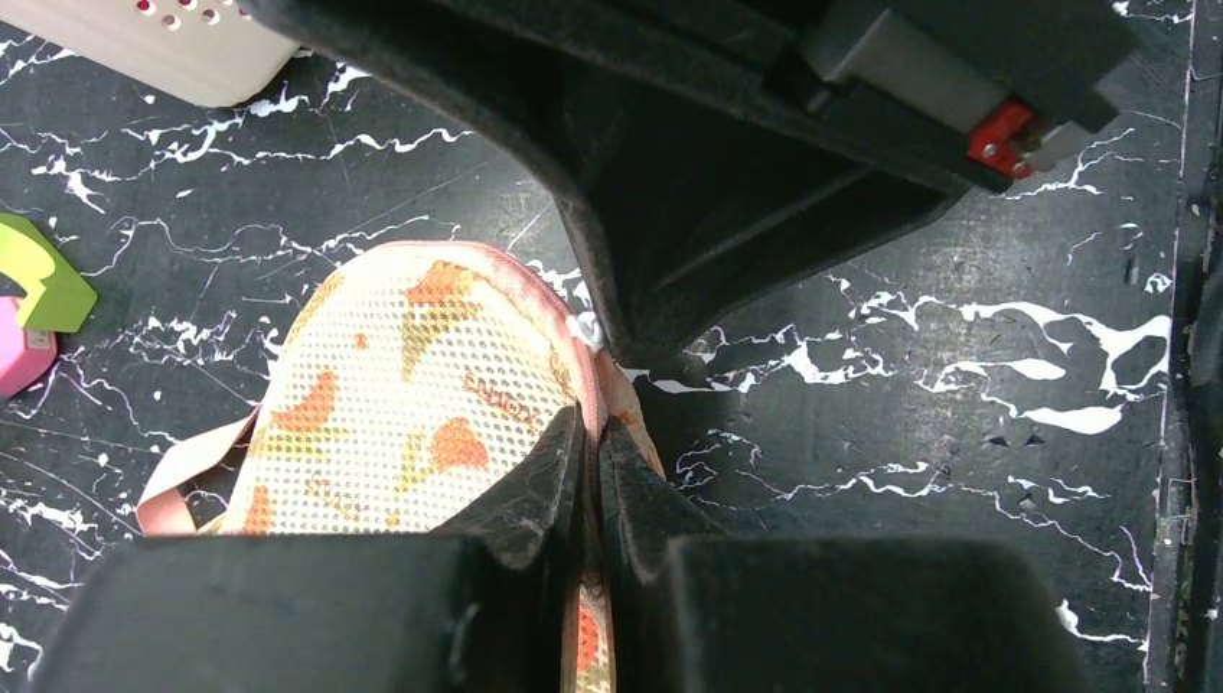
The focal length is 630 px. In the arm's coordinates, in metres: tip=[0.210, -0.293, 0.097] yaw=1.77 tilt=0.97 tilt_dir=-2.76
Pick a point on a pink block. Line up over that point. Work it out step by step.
Pink block: pixel (32, 342)
Where the gripper would land: (657, 420)
Error right in the image ≈ -0.323 m
Error up in the image ≈ 0.037 m
Image right, in the arm's axes = (cos(yaw), sin(yaw)) = (cos(1.77), sin(1.77)) = (-0.198, 0.980)
Image up, in the arm's axes = (-sin(yaw), cos(yaw)) = (-0.980, -0.198)
Move = error right × image right + error up × image up = -0.323 × (-0.198, 0.980) + 0.037 × (-0.980, -0.198) = (0.028, -0.324) m
Goal = tip + move = (0.210, -0.293) + (0.028, -0.324) = (0.238, -0.617) m
Distance to move = √(0.028² + (-0.324)²) = 0.325 m
Already lined up (within 0.02 m)? 0.325 ≥ 0.02, so no
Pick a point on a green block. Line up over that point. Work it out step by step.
Green block: pixel (56, 303)
Where the gripper would land: (657, 420)
Error right in the image ≈ -0.306 m
Error up in the image ≈ 0.056 m
Image right, in the arm's axes = (cos(yaw), sin(yaw)) = (cos(1.77), sin(1.77)) = (-0.198, 0.980)
Image up, in the arm's axes = (-sin(yaw), cos(yaw)) = (-0.980, -0.198)
Move = error right × image right + error up × image up = -0.306 × (-0.198, 0.980) + 0.056 × (-0.980, -0.198) = (0.006, -0.311) m
Goal = tip + move = (0.210, -0.293) + (0.006, -0.311) = (0.216, -0.604) m
Distance to move = √(0.006² + (-0.311)²) = 0.311 m
Already lined up (within 0.02 m)? 0.311 ≥ 0.02, so no
